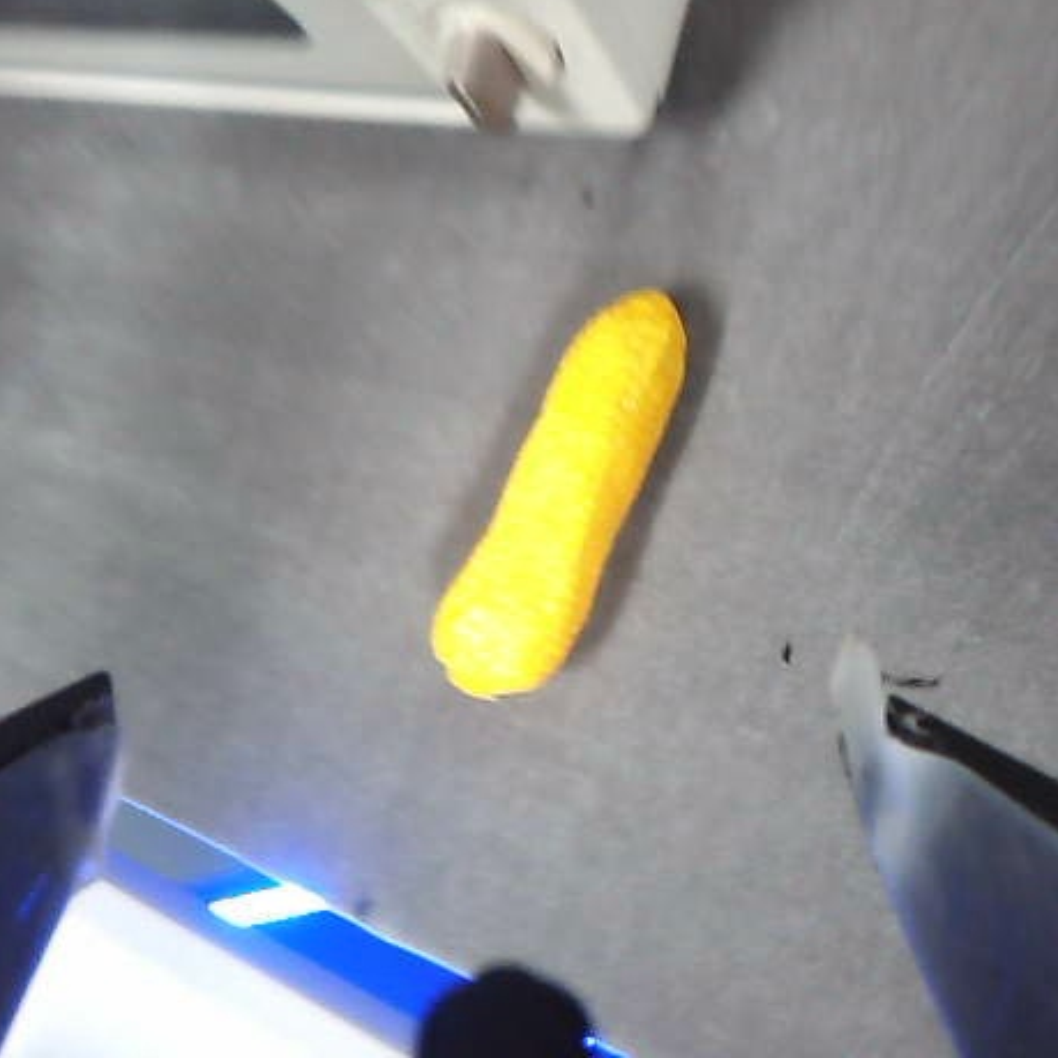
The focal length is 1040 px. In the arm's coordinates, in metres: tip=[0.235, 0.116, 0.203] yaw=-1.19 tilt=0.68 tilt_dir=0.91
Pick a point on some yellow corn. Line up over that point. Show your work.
Yellow corn: at (510, 618)
Going straight down, the gripper lands at: (732, 712)
Error right in the picture ~ -0.058 m
Error up in the picture ~ 0.027 m
Picture right, in the arm's axes = (cos(yaw), sin(yaw)) = (cos(-1.19), sin(-1.19)) = (0.372, -0.928)
Picture up, in the arm's axes = (-sin(yaw), cos(yaw)) = (0.928, 0.372)
Move = error right * picture right + error up * picture up = -0.058 * (0.372, -0.928) + 0.027 * (0.928, 0.372) = (0.003, 0.064) m
Target = tip + move = (0.235, 0.116) + (0.003, 0.064) = (0.238, 0.180) m
Length of the move = sqrt(0.003**2 + 0.064**2) = 0.064 m
Lined up already (within 0.02 m)? 0.064 >= 0.02, so no
